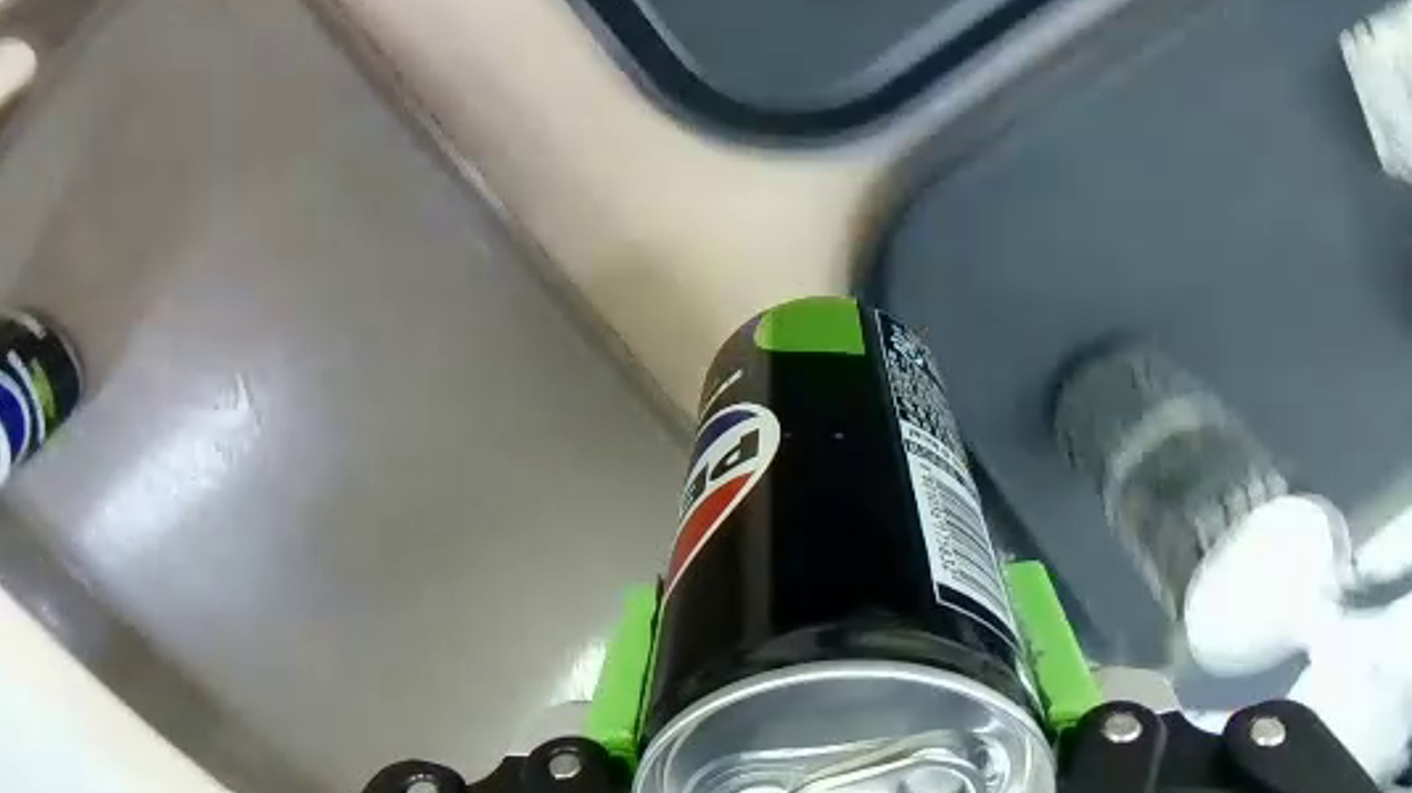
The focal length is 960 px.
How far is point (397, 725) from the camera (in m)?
0.366
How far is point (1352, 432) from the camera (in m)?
0.344
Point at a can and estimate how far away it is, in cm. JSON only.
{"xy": [847, 767], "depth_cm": 10.1}
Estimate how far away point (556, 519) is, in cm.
32.8
